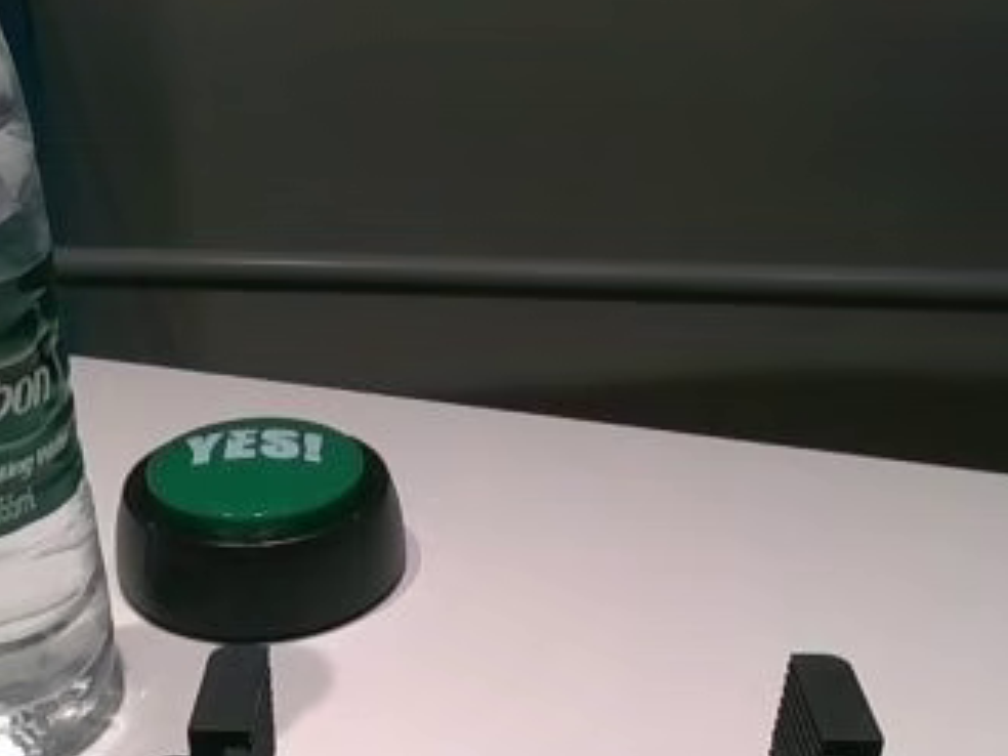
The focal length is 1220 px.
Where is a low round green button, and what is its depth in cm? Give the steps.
Pixel: (271, 474)
Endpoints: (145, 476), (361, 476)
Size in the image = 361 - 145 = 216 px
Actual size: about 5.9 cm
Depth = focal length * actual size / size in the image = 1220 * 5.9 / 216 = 33.3 cm
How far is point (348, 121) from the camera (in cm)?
84.7
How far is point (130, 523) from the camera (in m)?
0.328
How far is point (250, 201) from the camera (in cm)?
89.2
